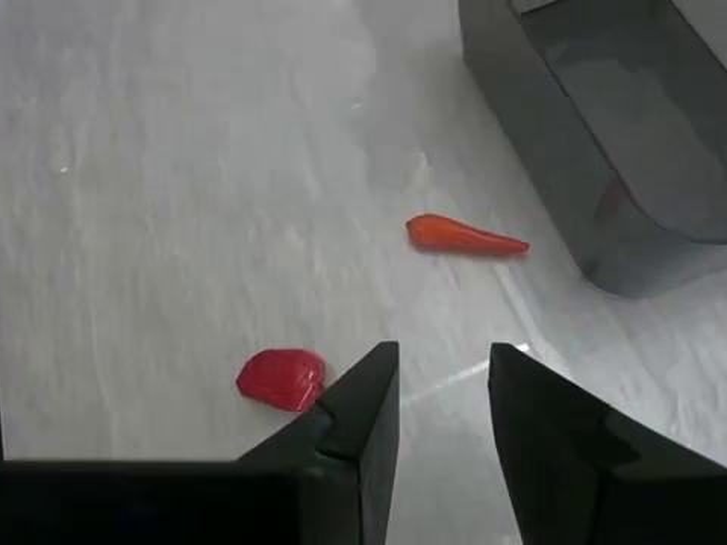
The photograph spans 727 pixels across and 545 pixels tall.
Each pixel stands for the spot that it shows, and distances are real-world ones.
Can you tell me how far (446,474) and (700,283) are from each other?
5.65 inches

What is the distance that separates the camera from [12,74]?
1.077 ft

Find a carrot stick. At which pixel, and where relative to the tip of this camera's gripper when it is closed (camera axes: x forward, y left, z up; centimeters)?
(464, 233), offset (12.2, -2.9, 3.8)

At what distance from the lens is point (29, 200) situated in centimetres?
28.8

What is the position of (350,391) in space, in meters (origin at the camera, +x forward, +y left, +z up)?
(0.079, 0.002, -0.019)

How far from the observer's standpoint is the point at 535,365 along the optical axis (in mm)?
91

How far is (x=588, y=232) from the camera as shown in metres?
0.19

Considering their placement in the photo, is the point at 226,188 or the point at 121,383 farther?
the point at 226,188

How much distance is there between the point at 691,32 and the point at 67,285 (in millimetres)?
360

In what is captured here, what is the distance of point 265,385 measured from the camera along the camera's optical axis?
20.7 cm

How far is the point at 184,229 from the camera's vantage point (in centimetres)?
26.6

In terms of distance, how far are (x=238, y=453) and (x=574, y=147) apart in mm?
186

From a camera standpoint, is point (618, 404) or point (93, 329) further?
point (93, 329)

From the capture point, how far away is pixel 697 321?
0.21 metres

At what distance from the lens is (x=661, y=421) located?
0.19 meters

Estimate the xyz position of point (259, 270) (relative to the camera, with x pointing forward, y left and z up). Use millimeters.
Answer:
(250, 51, 1)

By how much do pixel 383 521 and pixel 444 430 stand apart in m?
0.13

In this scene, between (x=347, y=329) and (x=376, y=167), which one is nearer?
(x=347, y=329)

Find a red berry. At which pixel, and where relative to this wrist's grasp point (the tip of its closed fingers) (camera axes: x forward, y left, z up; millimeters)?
(280, 376), offset (98, 53, -23)
